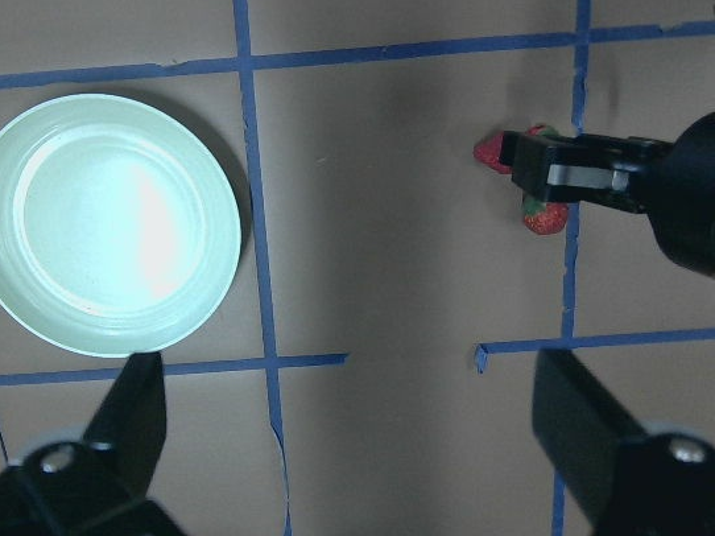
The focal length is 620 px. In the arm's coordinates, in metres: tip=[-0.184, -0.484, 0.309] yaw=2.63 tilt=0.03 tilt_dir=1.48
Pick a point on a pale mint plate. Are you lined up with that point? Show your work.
Pale mint plate: pixel (103, 219)
Where the gripper would land: (322, 173)
Error right in the image ≈ -0.165 m
Error up in the image ≈ -0.032 m
Image right, in the arm's axes = (cos(yaw), sin(yaw)) = (cos(2.63), sin(2.63)) = (-0.872, 0.490)
Image up, in the arm's axes = (-sin(yaw), cos(yaw)) = (-0.490, -0.872)
Move = error right × image right + error up × image up = -0.165 × (-0.872, 0.490) + (-0.032) × (-0.490, -0.872) = (0.160, -0.053) m
Goal = tip + move = (-0.184, -0.484) + (0.160, -0.053) = (-0.024, -0.537) m
Distance to move = √(0.160² + (-0.053)²) = 0.169 m
Lined up (within 0.02 m)? 0.169 ≥ 0.02, so no
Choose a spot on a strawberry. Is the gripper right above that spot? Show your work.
Strawberry: pixel (546, 219)
Where the gripper would land: (322, 173)
Error right in the image ≈ 0.159 m
Error up in the image ≈ -0.031 m
Image right, in the arm's axes = (cos(yaw), sin(yaw)) = (cos(2.63), sin(2.63)) = (-0.872, 0.490)
Image up, in the arm's axes = (-sin(yaw), cos(yaw)) = (-0.490, -0.872)
Move = error right × image right + error up × image up = 0.159 × (-0.872, 0.490) + (-0.031) × (-0.490, -0.872) = (-0.123, 0.105) m
Goal = tip + move = (-0.184, -0.484) + (-0.123, 0.105) = (-0.307, -0.379) m
Distance to move = √((-0.123)² + 0.105²) = 0.162 m
Lined up (within 0.02 m)? 0.162 ≥ 0.02, so no
